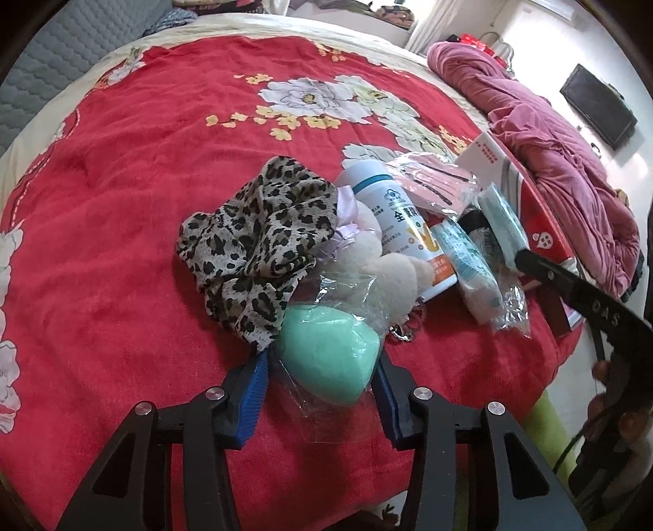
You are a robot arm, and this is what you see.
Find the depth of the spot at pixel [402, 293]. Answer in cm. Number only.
13.0
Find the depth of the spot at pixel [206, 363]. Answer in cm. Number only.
11.5
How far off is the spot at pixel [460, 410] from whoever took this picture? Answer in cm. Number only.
6.9
